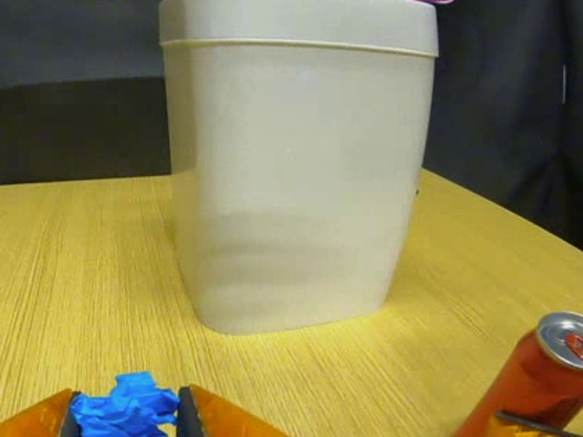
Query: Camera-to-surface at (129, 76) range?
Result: 66.0 centimetres.
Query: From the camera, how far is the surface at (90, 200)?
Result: Roughly 57.9 centimetres from the viewpoint.
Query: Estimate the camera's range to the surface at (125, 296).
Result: That's 37.4 centimetres.
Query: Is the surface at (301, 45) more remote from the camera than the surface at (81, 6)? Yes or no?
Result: no
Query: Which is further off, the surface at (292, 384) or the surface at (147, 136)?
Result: The surface at (147, 136) is the more distant one.
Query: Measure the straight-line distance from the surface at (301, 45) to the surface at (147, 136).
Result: I get 50.8 centimetres.
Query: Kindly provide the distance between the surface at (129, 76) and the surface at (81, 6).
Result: About 16.4 centimetres.
